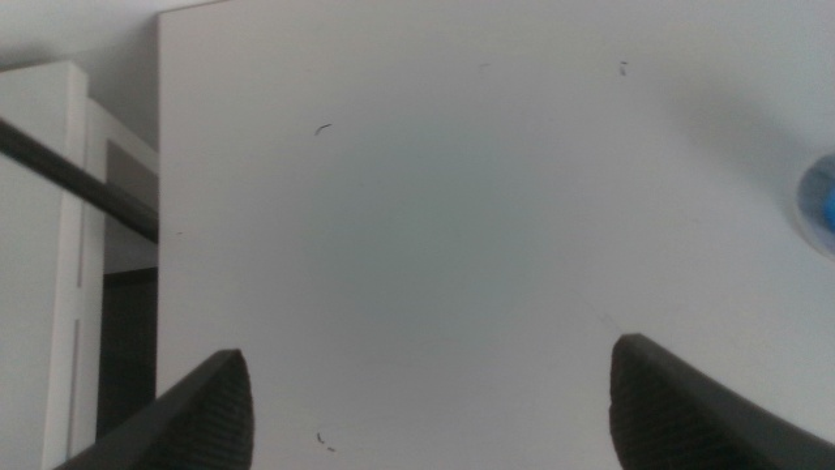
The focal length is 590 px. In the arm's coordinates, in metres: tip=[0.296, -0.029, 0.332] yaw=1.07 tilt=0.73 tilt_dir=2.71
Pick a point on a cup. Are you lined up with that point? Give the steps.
Cup: at (822, 206)
Where the gripper would land if lowered straight down: (459, 440)
Error right in the picture ≈ 0.262 m
Error up in the picture ≈ 0.147 m
Picture right, in the arm's axes = (cos(yaw), sin(yaw)) = (cos(1.07), sin(1.07)) = (0.480, 0.877)
Picture up, in the arm's axes = (-sin(yaw), cos(yaw)) = (-0.877, 0.480)
Move = error right * picture right + error up * picture up = 0.262 * (0.480, 0.877) + 0.147 * (-0.877, 0.480) = (-0.003, 0.300) m
Goal = tip + move = (0.296, -0.029) + (-0.003, 0.300) = (0.293, 0.271) m
Length of the move = sqrt((-0.003)^2 + 0.300^2) = 0.300 m
Lined up (within 0.02 m)? 0.300 >= 0.02, so no
